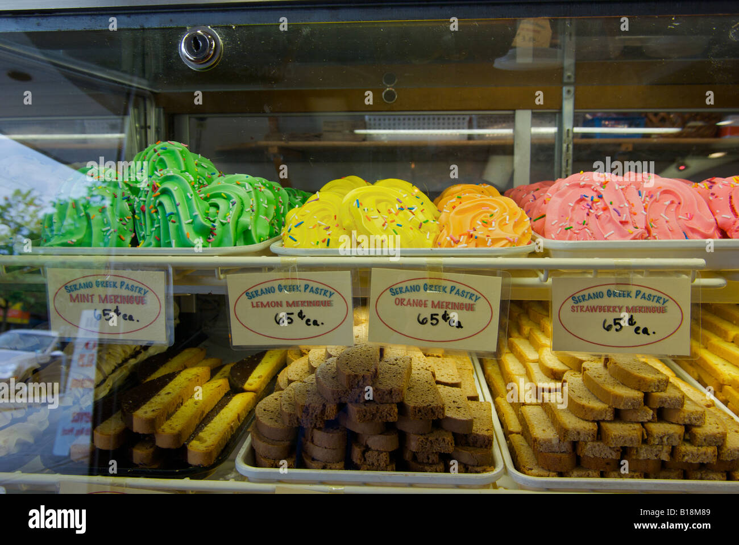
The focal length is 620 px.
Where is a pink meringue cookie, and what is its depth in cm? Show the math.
Pixel: (594, 209)
Edge pixels: (547, 208), (643, 210)
Span in the image = √((643 − 547)² + (210 − 208)²) = 96 px
True span ≈ 8.9 cm
Depth = focal length × true span ÷ span in the image = 620 × 8.9 ÷ 96 = 57.5 cm
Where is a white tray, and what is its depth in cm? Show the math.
Pixel: (369, 476)
Edge pixels: (240, 472), (502, 468)
Span in the image = √((502 − 240)² + (472 − 468)²) = 262 px
True span ≈ 25.8 cm
Depth = focal length × true span ÷ span in the image = 620 × 25.8 ÷ 262 = 61.1 cm
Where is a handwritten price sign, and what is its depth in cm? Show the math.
Pixel: (621, 315)
Edge pixels: (555, 314), (689, 317)
Span in the image = √((689 − 555)² + (317 − 314)²) = 134 px
True span ≈ 11.6 cm
Depth = focal length × true span ÷ span in the image = 620 × 11.6 ÷ 134 = 53.7 cm
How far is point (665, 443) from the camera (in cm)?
61.3
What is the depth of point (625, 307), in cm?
53.4
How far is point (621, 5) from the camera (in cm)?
49.8
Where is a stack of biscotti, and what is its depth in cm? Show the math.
Pixel: (385, 412)
Edge pixels: (258, 407), (492, 416)
Span in the image = √((492 − 258)² + (416 − 407)²) = 234 px
True span ≈ 23.9 cm
Depth = focal length × true span ÷ span in the image = 620 × 23.9 ÷ 234 = 63.3 cm
